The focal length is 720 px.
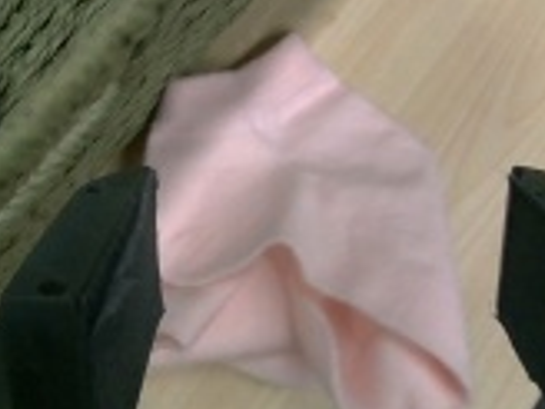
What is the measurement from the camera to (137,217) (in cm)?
9.1

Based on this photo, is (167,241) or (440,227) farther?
(440,227)

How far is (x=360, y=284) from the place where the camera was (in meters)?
0.258

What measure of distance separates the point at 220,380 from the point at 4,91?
118 mm

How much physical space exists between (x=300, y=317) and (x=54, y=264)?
18.1 cm

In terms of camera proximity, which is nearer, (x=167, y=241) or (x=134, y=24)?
(x=134, y=24)

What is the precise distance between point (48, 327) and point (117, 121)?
0.129 meters

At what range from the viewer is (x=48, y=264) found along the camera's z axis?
0.078m

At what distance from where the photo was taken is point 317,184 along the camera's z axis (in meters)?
0.257

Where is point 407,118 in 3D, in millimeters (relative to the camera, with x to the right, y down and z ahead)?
(51, -33, 271)

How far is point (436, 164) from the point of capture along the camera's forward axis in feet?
0.879

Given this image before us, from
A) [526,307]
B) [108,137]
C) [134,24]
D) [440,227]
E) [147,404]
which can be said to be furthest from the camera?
[440,227]

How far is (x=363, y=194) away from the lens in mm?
260

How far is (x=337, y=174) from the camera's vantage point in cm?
25.8

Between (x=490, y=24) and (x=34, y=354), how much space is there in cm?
25.4

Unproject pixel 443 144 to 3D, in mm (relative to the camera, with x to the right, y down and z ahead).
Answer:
(65, -23, 274)

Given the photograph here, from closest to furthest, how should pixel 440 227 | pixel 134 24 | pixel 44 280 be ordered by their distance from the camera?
pixel 44 280, pixel 134 24, pixel 440 227

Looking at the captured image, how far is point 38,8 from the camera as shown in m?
0.232

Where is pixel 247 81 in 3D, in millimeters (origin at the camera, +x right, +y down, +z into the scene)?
(-9, -43, 248)

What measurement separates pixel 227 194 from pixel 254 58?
5.0 centimetres

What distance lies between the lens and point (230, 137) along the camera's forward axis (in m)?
0.246
